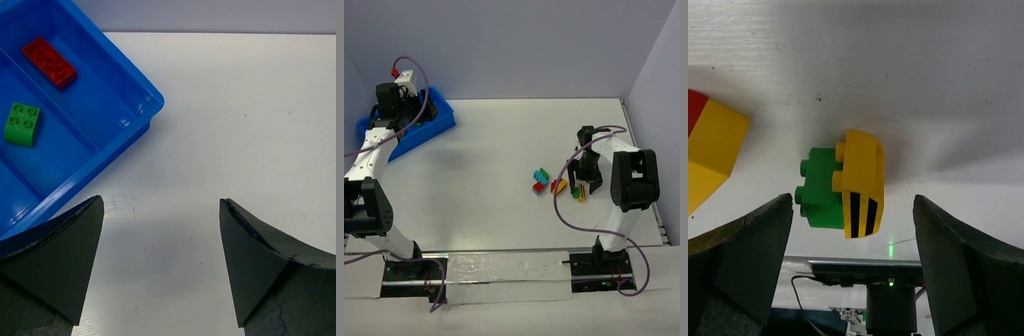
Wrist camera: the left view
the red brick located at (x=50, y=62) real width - 3 cm
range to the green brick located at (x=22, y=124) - 33 cm
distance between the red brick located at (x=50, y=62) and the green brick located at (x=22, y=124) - 9 cm
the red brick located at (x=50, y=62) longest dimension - 7 cm
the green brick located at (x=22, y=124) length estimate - 5 cm
